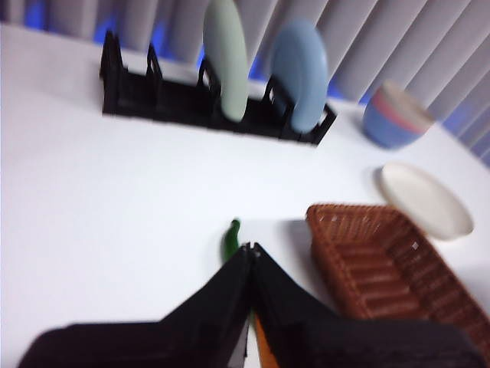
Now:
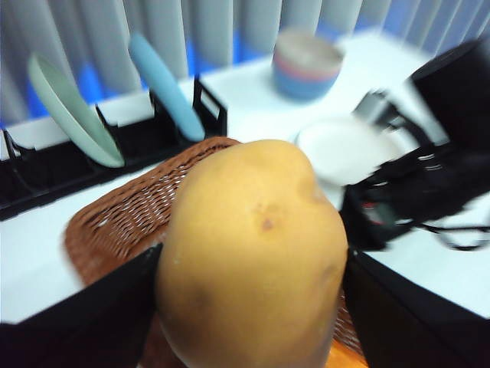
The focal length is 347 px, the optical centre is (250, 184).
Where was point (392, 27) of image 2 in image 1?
[451, 125]
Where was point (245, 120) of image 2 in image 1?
[332, 138]
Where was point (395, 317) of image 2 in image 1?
on the gripper
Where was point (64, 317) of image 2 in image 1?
on the gripper
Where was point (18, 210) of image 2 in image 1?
[136, 114]
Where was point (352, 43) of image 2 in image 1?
hidden
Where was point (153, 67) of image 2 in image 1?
[314, 46]
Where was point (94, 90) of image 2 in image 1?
hidden
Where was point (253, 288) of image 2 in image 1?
out of view
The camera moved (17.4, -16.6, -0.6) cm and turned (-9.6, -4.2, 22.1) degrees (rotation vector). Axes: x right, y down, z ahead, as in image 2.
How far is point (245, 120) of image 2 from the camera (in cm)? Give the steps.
In image 1: (332, 138)
Lens distortion: small
Without the rotation = (332, 138) rotated by (9.6, 4.2, -22.1) degrees = (327, 42)
Disparity in x = 327 - 245 = 82 px
Pixels from centre = 327 - 250 = 77 px
Depth = (focal length * move right - pixels from centre * move ahead) / disparity = (347 * 17.4 - 77 * (-0.6)) / 82 = (6037.8 - (-46.2)) / 82 = 6084 / 82 = 74.2 cm
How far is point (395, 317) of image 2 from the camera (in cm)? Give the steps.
In image 1: it moves with the camera, so can't triangulate
Depth by eye ~ 9.0 cm
